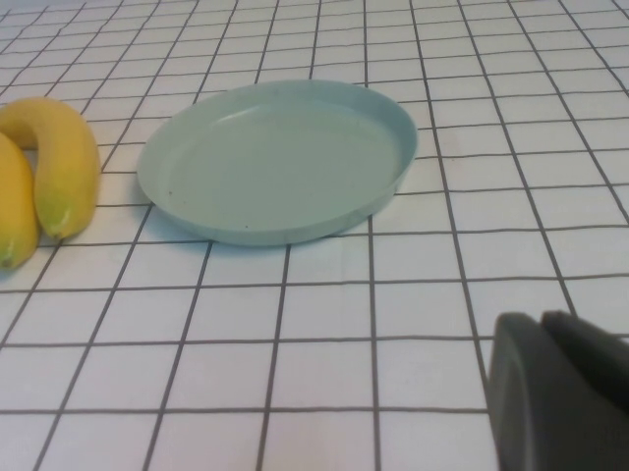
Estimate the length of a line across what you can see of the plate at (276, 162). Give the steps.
Physical span ≈ 18.4 cm
Edges: (139, 179), (416, 147)
Span in pixels = √((416 - 139)² + (179 - 147)²) = 279 px
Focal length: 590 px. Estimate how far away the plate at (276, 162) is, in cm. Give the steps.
Depth = focal length · physical span / span in pixels = 590 · 18.4 / 279 = 38.9 cm
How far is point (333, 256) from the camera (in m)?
0.34
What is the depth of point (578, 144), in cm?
41.2
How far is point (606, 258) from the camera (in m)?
0.33
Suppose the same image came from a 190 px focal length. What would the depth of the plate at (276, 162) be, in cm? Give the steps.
Depth = focal length · physical span / span in pixels = 190 · 18.4 / 279 = 12.5 cm
